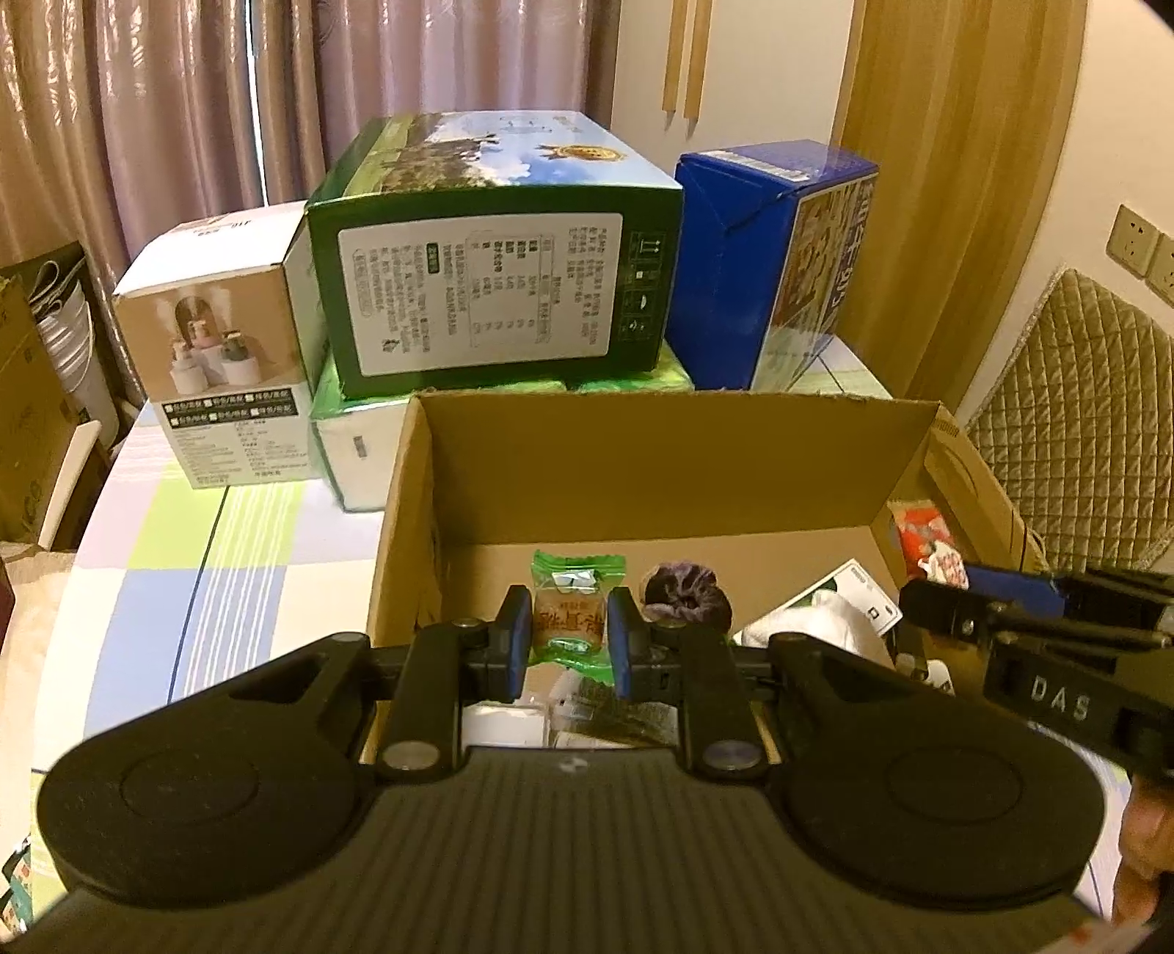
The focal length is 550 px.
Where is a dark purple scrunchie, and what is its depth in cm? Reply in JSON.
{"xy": [679, 591], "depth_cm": 31.3}
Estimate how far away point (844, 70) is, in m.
0.422
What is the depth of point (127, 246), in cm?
95.4
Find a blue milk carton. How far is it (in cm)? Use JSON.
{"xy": [772, 230], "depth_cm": 32.0}
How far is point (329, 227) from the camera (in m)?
0.242
